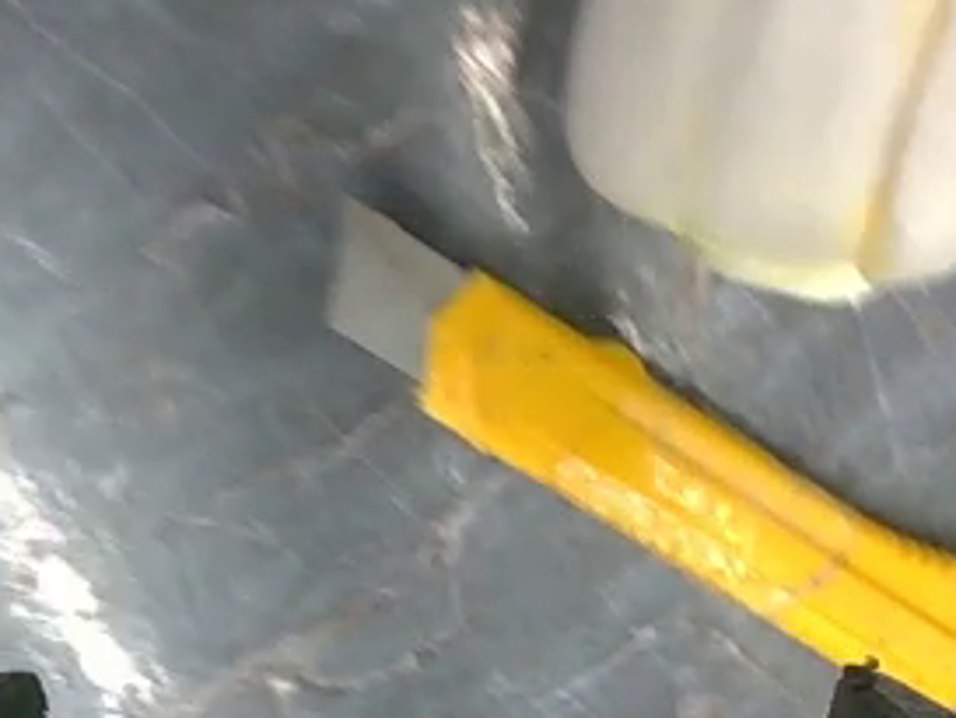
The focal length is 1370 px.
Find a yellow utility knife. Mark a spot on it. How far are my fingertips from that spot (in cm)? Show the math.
Where the fingertips would meet: at (431, 709), depth: about 14.9 cm
Yellow utility knife: at (555, 401), depth: about 20.4 cm
Ahead = object depth - fingertip depth = 20.4 - 14.9 = 5.5 cm
Right of the fingertips: about 1.7 cm
Down from the fingertips: about -3.9 cm
Total distance = sqrt(ahead^2 + right^2 + down^2) = sqrt(5.5^2 + 1.7^2 + (-3.9)^2) = 7.0 cm
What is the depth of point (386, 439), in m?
0.217
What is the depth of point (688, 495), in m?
0.211
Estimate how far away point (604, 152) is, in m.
0.166
